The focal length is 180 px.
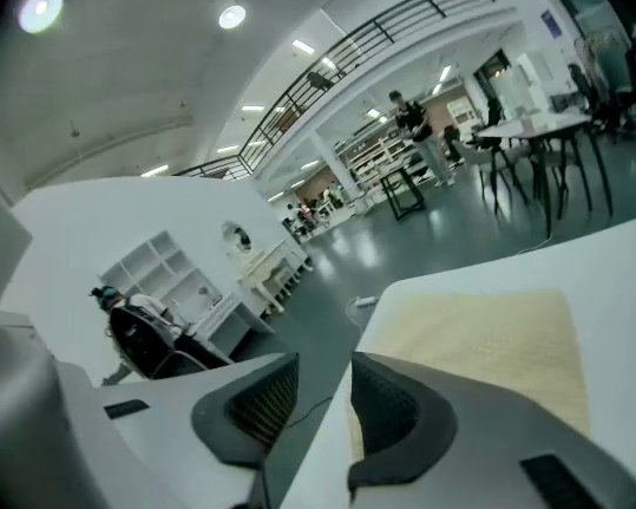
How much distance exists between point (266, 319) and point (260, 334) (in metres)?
0.341

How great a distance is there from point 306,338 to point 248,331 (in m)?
1.356

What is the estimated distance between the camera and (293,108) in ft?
13.629

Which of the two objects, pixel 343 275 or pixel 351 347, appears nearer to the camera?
pixel 351 347

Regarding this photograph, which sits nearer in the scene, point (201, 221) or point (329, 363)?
point (329, 363)

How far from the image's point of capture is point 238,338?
2.360 metres

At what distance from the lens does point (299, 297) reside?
2.645 m

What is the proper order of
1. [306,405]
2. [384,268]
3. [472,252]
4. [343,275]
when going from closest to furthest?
[306,405] < [472,252] < [384,268] < [343,275]

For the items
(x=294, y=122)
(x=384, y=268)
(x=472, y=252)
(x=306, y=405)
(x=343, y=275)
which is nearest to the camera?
(x=306, y=405)

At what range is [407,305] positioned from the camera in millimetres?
332

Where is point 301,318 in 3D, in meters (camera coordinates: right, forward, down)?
(-0.205, 2.085, 0.773)

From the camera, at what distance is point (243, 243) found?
2.965m

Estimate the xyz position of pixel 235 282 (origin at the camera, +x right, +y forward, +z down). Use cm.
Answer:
(-124.3, 254.0, 41.5)

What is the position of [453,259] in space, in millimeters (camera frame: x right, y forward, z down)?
(1153, 1291, 28)

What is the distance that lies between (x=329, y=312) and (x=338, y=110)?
4331mm

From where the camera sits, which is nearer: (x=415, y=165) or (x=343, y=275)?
(x=343, y=275)

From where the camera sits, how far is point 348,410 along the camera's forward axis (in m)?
0.219

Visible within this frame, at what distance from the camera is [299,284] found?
3.094m

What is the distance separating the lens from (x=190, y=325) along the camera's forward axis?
184.5 cm

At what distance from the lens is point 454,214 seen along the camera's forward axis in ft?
5.917

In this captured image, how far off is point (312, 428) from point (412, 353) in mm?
1154

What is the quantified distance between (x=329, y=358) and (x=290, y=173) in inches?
200.10

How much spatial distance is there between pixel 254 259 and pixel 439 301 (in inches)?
115.00
